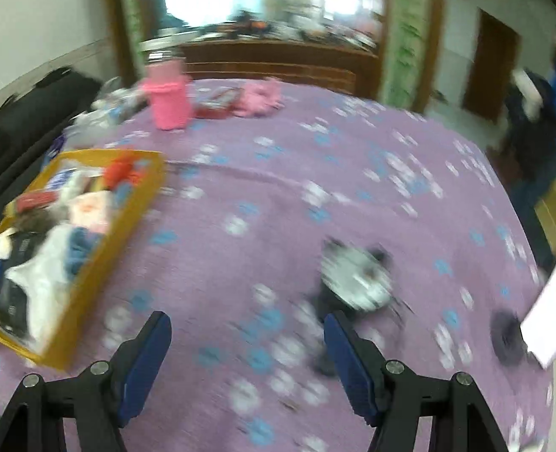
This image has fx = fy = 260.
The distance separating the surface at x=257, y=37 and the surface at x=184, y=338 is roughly 49 inches.
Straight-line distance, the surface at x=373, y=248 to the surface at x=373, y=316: 3 inches.
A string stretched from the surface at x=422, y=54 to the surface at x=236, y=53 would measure 36 inches.
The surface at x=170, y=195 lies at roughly 13 inches from the camera.
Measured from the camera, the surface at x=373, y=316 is 9 inches away.
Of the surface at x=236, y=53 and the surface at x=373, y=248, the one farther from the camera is the surface at x=236, y=53.
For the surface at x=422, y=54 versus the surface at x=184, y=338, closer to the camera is the surface at x=184, y=338.
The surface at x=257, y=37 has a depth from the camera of 39 inches.
